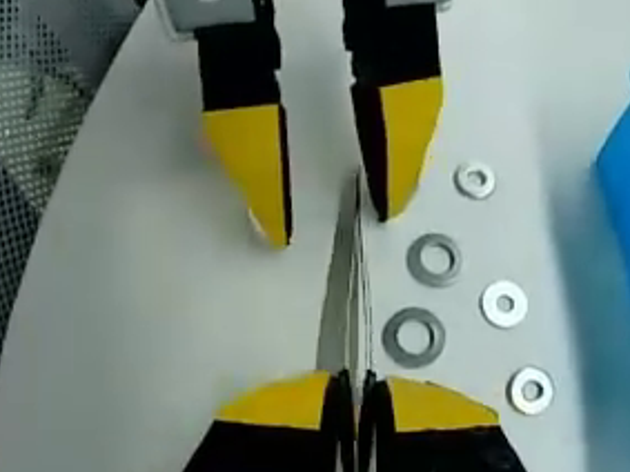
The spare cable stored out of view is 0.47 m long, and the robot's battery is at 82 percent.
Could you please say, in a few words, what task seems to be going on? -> Handling a thin metal object with grippers
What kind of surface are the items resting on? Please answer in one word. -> Tabletop
Distance of the spot at pixel x=499, y=343 from the lens, in metres? Reply in plain English. -> The camera is 0.14 m from the spot at pixel x=499, y=343.
Compared with the spot at pixel x=348, y=85, is the spot at pixel x=595, y=277 closer to the camera? -> yes
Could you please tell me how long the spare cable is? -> The spare cable is 0.47 m long.
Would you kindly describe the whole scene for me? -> Two pairs of yellow and black gripper fingers, one at the top and one at the bottom, are over a pale surface, with a thin, shiny metal object between the lower pair. Five metal rings that look like washers lie to the right, some darker than others. A grey mesh can be seen at the left edge and part of something blue at the right edge.
